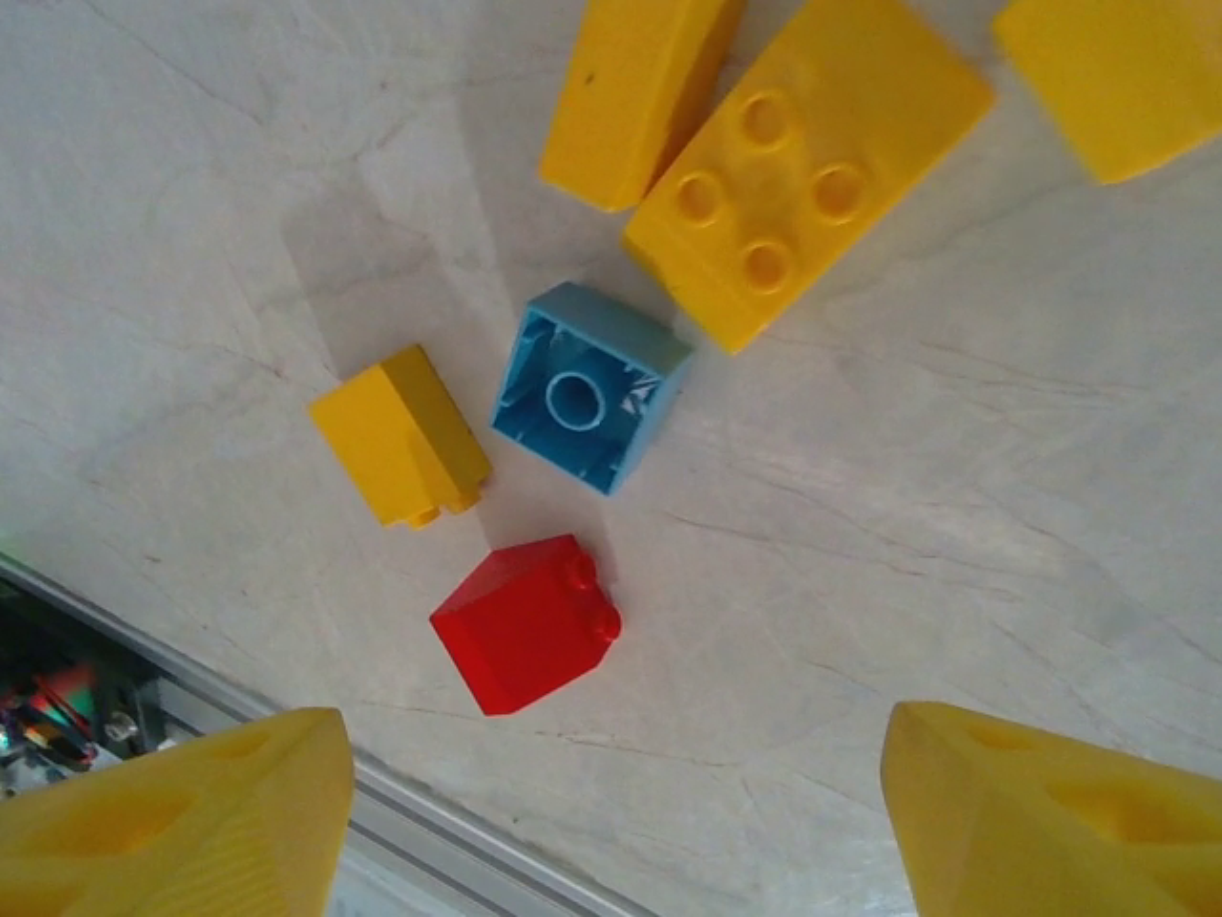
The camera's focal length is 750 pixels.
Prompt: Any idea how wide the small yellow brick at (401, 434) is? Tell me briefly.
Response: It measures about 3.5 cm.

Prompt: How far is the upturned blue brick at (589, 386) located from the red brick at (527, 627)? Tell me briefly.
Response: They're about 6.5 cm apart.

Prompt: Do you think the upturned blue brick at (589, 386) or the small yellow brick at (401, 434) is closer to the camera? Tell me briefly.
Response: Should be the upturned blue brick.

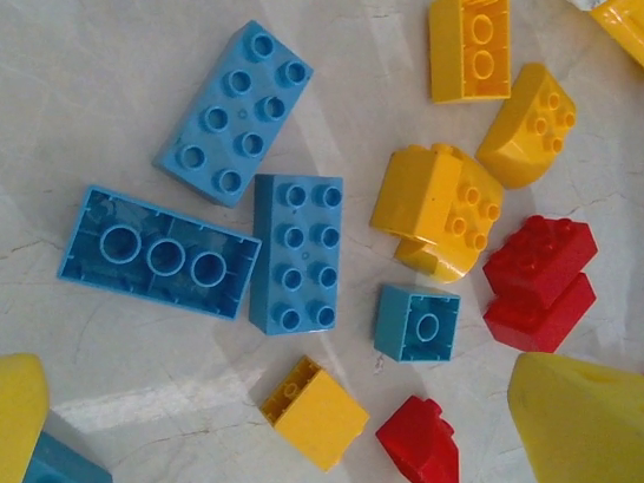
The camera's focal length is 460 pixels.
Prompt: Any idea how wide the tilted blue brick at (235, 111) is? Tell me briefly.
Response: It measures about 3.3 cm.

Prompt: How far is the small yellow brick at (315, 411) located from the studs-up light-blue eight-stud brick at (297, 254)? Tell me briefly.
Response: They're about 7.0 cm apart.

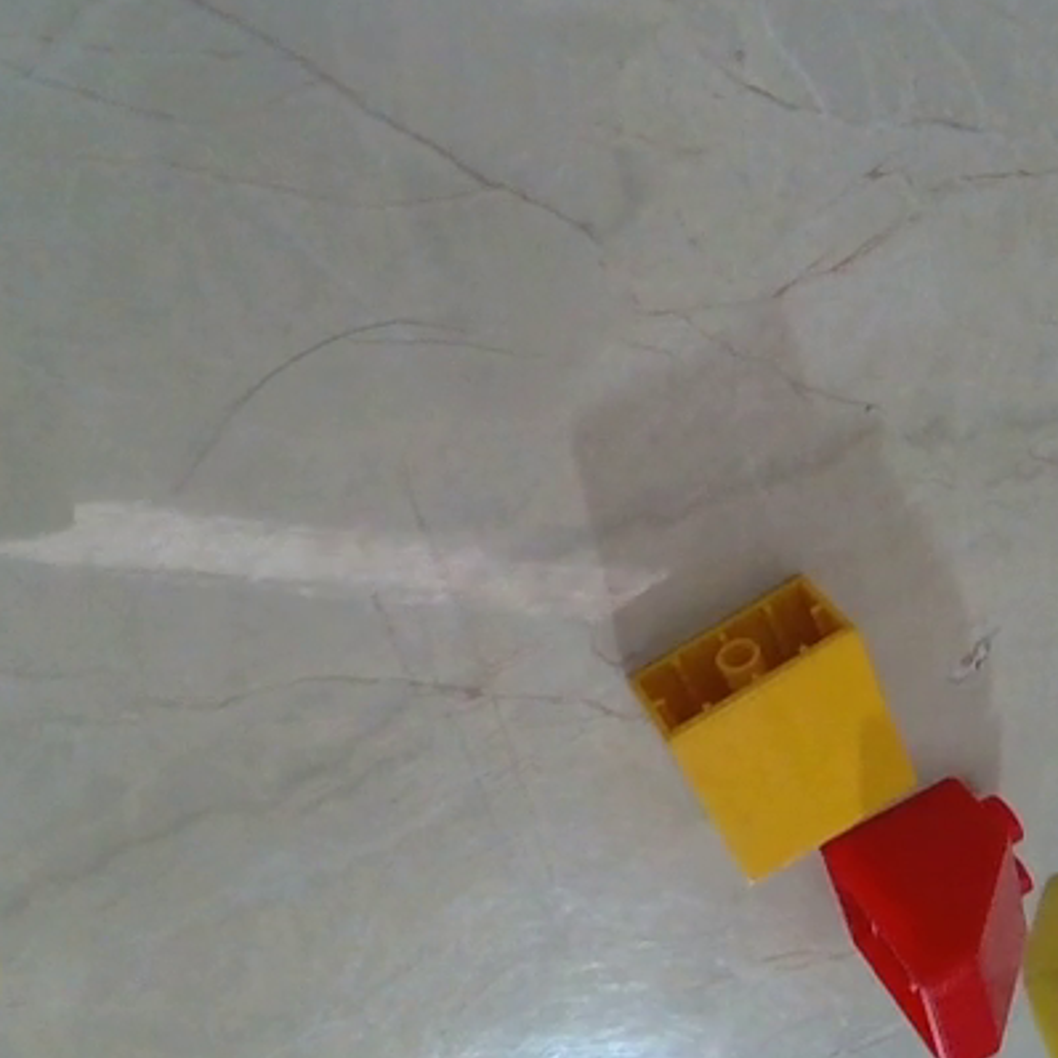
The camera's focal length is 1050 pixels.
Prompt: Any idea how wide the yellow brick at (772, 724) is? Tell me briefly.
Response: It measures about 3.1 cm.

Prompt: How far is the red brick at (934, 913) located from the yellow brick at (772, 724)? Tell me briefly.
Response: They're about 5.5 cm apart.

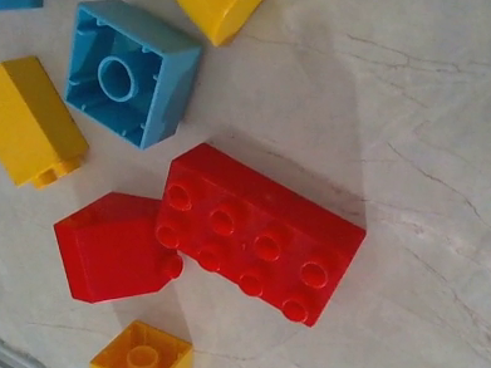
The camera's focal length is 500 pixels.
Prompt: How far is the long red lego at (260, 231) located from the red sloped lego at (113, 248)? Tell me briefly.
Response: They're about 5.8 cm apart.

